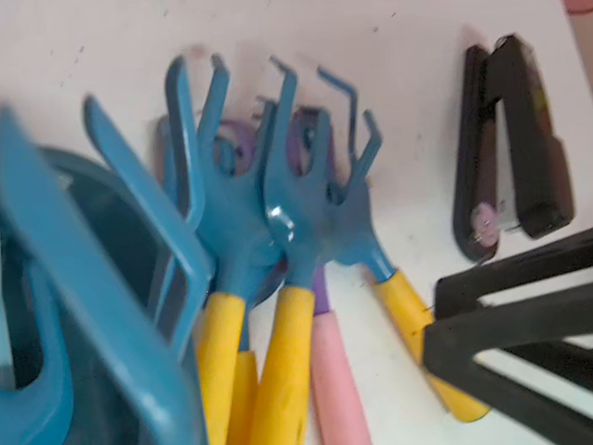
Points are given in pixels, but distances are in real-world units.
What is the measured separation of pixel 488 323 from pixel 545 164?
0.228 m

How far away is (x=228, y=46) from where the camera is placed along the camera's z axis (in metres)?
0.323

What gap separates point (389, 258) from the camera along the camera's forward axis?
370 mm

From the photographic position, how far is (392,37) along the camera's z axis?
420 mm

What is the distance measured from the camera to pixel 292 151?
299 mm

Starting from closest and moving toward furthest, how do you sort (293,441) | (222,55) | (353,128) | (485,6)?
1. (293,441)
2. (222,55)
3. (353,128)
4. (485,6)

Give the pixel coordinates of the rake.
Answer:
(71, 244)

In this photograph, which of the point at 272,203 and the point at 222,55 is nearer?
the point at 272,203

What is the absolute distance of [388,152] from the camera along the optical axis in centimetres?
39.1

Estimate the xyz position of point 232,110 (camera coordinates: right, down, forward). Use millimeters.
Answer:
(-38, -57, 314)

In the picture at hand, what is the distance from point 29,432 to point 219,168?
141 millimetres

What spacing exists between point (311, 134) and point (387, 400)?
152 mm

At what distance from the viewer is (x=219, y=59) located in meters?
0.295

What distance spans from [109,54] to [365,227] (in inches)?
6.30

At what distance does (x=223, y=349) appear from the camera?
0.250 m

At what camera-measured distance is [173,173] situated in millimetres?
265

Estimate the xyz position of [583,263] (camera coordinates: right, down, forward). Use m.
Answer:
(0.100, 0.015, 0.230)

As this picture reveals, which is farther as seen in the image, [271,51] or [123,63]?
[271,51]
